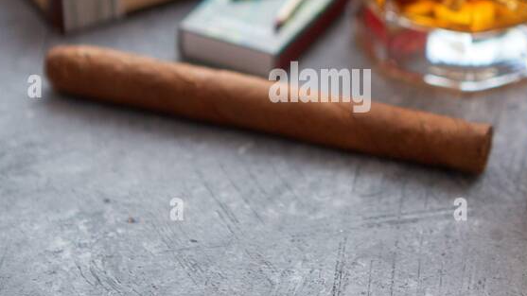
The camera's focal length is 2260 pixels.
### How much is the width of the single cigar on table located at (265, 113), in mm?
15 mm

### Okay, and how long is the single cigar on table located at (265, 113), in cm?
13.3 cm

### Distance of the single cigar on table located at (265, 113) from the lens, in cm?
66.4 cm

